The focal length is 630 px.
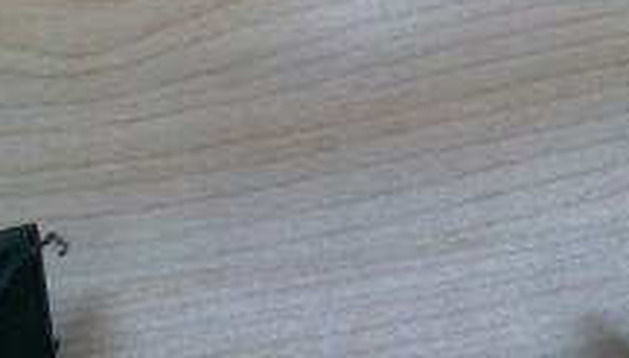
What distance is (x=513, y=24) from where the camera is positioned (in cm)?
13.1

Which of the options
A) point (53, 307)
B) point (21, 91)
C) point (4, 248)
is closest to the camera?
point (4, 248)

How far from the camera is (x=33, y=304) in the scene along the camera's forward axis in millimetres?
79

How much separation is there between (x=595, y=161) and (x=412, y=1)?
0.048 meters

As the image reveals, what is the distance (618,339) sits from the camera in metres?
0.099

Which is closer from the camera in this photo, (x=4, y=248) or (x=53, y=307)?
(x=4, y=248)

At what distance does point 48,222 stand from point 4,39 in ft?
0.143

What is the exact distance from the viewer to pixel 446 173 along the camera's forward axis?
0.113 meters

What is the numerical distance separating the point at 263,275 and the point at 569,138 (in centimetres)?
6.1

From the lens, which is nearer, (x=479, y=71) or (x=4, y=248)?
(x=4, y=248)

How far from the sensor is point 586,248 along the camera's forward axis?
0.106 metres

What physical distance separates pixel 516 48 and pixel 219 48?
0.058 meters

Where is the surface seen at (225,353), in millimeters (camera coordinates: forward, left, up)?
(96, 14, -27)

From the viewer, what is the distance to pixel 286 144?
11.5 centimetres

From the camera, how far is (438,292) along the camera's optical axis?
0.102 metres

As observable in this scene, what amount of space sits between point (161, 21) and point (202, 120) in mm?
26

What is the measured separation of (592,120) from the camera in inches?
4.71

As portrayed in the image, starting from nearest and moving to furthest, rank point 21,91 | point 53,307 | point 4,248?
point 4,248, point 53,307, point 21,91

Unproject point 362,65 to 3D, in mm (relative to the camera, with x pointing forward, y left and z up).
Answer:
(125, -9, 21)

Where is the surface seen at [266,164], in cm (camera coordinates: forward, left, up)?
(11.3, 0.9, 0.2)

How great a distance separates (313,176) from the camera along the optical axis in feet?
0.367
